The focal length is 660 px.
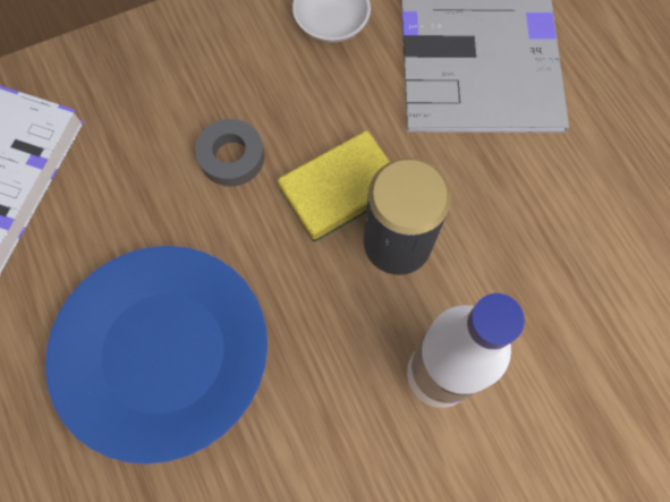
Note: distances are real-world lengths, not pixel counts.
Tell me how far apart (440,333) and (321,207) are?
0.21 meters

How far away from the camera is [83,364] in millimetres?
585

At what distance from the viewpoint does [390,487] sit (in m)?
0.56

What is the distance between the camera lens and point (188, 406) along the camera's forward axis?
578 millimetres

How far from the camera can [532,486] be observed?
1.830 feet

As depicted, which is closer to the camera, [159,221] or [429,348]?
[429,348]

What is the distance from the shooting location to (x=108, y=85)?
0.68 m

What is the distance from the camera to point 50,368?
1.882 feet

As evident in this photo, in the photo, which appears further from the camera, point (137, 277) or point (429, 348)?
point (137, 277)

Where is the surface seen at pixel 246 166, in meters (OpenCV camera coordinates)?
(-0.084, -0.082, 0.633)

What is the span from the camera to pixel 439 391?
0.49 metres

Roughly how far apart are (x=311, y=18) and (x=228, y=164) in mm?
197

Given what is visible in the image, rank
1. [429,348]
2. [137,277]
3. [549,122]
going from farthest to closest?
[549,122] → [137,277] → [429,348]

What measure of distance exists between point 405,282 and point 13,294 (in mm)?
359

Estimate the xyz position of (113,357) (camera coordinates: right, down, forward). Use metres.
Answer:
(-0.194, 0.094, 0.592)

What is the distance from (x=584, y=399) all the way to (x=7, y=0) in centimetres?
149.6

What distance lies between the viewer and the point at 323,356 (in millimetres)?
595

